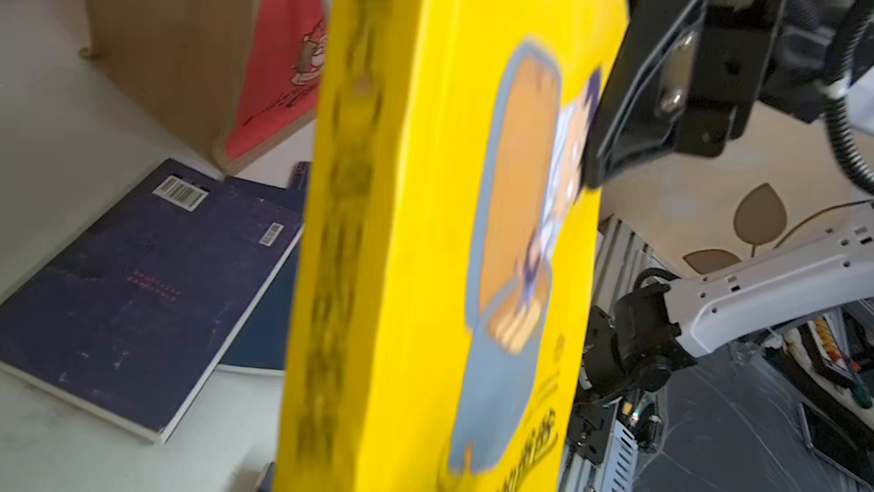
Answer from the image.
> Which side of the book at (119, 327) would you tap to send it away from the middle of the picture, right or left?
Right.
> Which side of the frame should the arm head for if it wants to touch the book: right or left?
Left.
